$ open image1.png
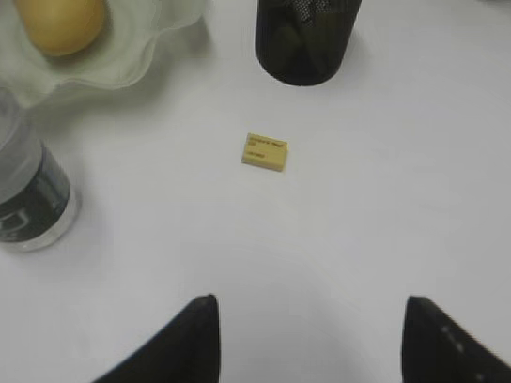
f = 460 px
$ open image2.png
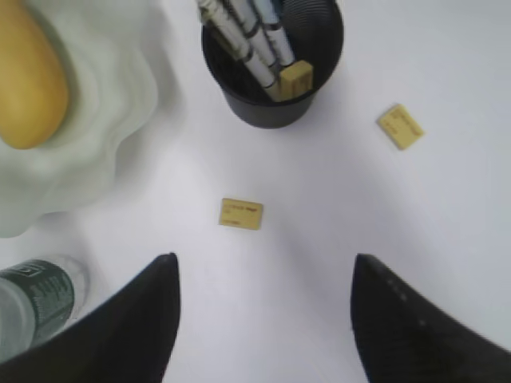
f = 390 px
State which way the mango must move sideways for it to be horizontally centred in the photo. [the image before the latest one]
right
